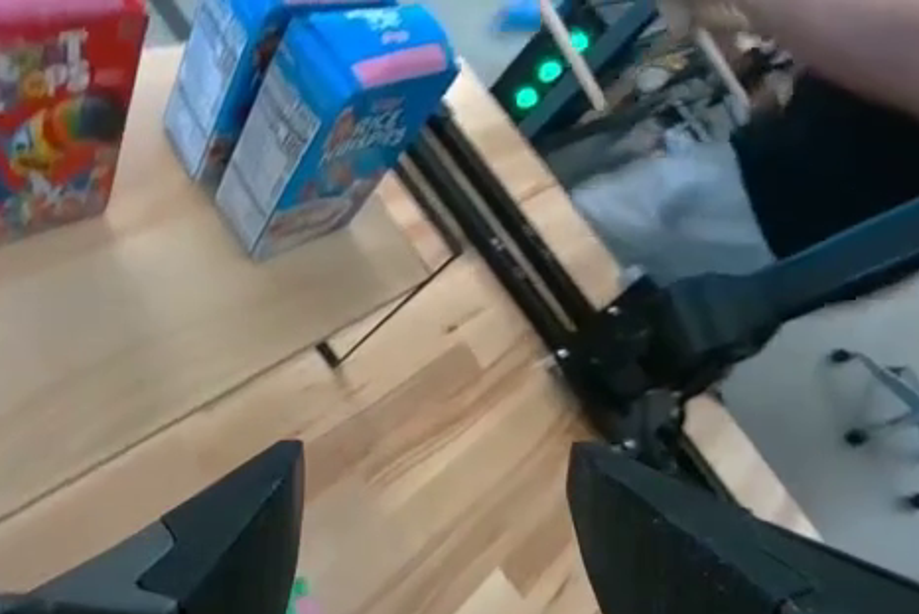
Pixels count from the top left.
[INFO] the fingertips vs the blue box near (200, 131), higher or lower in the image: lower
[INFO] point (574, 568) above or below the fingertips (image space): below
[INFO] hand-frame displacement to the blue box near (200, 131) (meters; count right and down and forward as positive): (-0.10, -0.05, +0.24)
